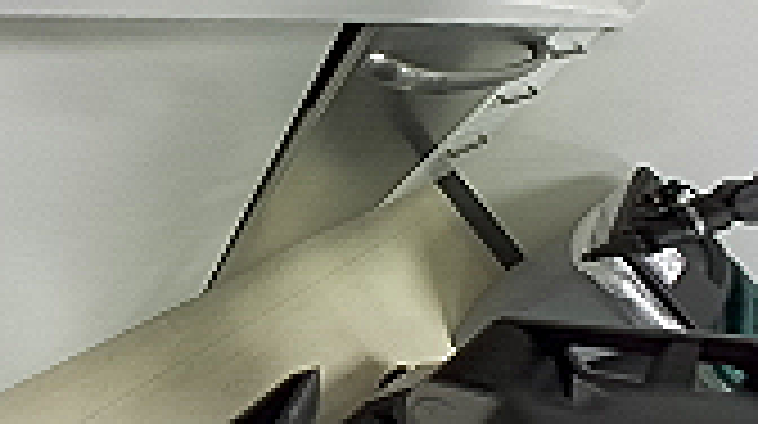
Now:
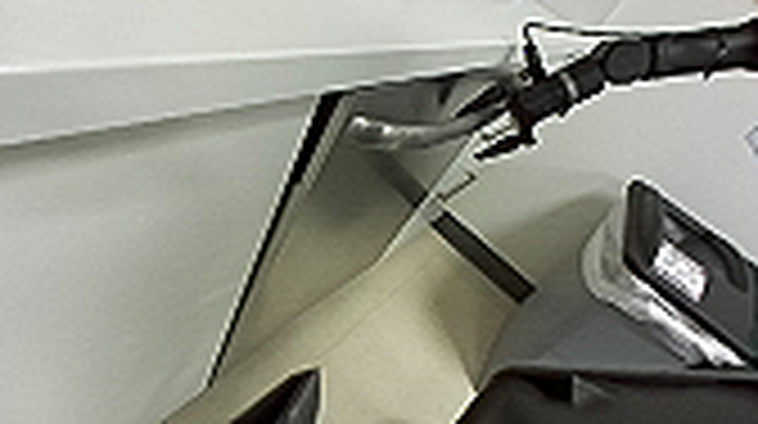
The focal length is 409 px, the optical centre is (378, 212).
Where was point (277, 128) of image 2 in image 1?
[296, 48]
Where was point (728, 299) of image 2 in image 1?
[701, 290]
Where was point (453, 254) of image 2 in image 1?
[453, 213]
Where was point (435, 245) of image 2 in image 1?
[436, 202]
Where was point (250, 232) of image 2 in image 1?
[259, 152]
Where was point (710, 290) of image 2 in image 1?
[684, 278]
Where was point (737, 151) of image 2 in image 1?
[750, 153]
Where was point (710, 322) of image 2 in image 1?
[677, 306]
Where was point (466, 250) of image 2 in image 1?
[466, 211]
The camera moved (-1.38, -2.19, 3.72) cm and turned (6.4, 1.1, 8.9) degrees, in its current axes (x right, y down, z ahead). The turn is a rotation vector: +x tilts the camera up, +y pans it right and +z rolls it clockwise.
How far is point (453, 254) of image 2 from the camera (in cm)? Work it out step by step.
Match in image 1: (453, 213)
Lens distortion: small
Without the rotation = (453, 213) rotated by (-6.4, -1.1, -8.9) degrees = (448, 248)
Shift in y = 248 − 254 = -6 px, too small to triangulate
Estimated depth ≈ 168.2 cm
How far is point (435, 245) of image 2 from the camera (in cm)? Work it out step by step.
Match in image 1: (436, 202)
Lens distortion: small
Without the rotation = (436, 202) rotated by (-6.4, -1.1, -8.9) degrees = (429, 239)
Shift in x = 429 − 435 = -6 px, too small to triangulate
Estimated depth ≈ 167.4 cm
